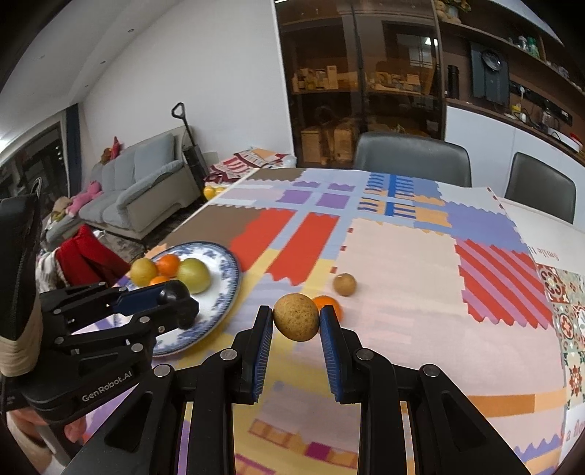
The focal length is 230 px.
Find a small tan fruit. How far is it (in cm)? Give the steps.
Position in the image: (295, 310)
Opposite edges: (296, 293), (296, 341)
Span in pixels = 341 - 293 = 48 px
Real span ≈ 2.6 cm
Depth = focal length × real span / span in pixels = 230 × 2.6 / 48 = 12.5 cm
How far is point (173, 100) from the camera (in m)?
1.538
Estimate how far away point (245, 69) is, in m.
1.214
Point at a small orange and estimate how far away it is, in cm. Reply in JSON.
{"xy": [167, 266], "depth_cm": 29.9}
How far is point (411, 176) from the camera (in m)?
0.557
